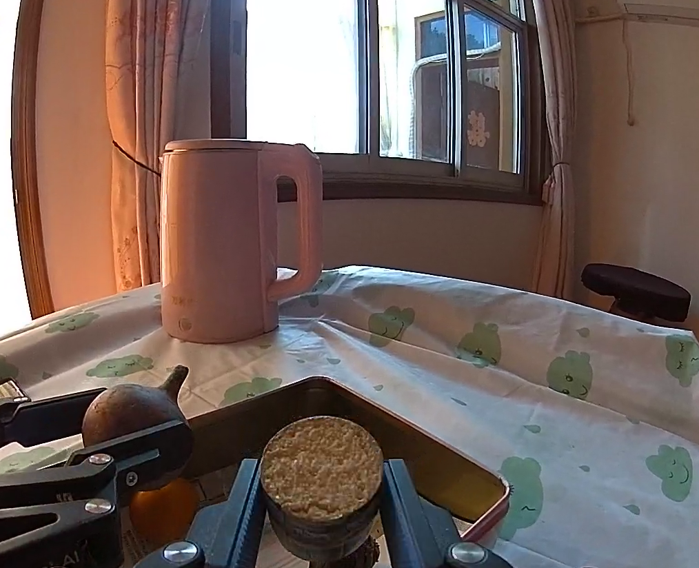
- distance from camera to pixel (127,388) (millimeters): 149
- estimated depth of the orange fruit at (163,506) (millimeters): 165
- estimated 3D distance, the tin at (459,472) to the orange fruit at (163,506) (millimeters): 148
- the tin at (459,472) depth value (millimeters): 192
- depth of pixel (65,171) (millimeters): 858
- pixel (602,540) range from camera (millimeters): 174
